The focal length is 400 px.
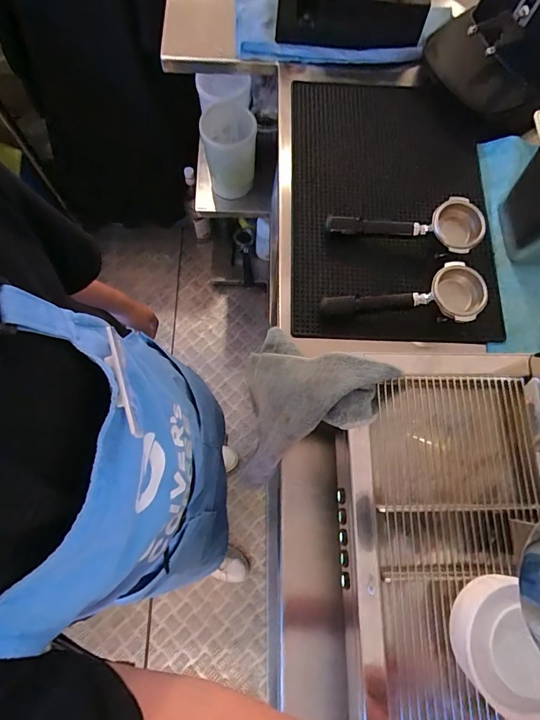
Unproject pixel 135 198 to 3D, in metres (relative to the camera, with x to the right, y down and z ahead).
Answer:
(-0.475, -0.573, 1.424)

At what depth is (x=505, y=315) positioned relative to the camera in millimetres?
575

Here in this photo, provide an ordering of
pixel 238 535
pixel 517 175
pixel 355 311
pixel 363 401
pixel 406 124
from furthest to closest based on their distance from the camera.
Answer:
1. pixel 238 535
2. pixel 406 124
3. pixel 517 175
4. pixel 355 311
5. pixel 363 401

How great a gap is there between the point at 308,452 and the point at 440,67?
2.126 ft

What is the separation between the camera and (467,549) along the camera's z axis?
410 millimetres

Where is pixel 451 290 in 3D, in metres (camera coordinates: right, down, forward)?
(0.241, -0.092, 0.533)

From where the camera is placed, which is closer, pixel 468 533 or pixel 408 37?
pixel 468 533

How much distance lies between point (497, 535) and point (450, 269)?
1.039 feet

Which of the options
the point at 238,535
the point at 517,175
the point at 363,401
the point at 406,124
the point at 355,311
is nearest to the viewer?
the point at 363,401

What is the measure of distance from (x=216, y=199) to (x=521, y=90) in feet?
2.355

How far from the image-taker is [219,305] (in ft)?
4.890

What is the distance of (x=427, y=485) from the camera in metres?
0.418

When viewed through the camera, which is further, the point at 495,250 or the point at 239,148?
the point at 239,148

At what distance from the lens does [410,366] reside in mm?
419

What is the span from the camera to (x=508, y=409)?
16.73 inches

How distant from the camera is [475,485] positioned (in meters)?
0.412

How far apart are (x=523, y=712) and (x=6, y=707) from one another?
1.186ft

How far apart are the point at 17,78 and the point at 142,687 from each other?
1.476 meters

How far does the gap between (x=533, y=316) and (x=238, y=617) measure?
3.721 feet

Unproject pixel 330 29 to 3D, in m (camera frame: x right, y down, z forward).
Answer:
(0.103, -0.563, 0.685)

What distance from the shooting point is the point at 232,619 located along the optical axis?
1189 millimetres

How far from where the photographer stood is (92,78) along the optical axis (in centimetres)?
112.1
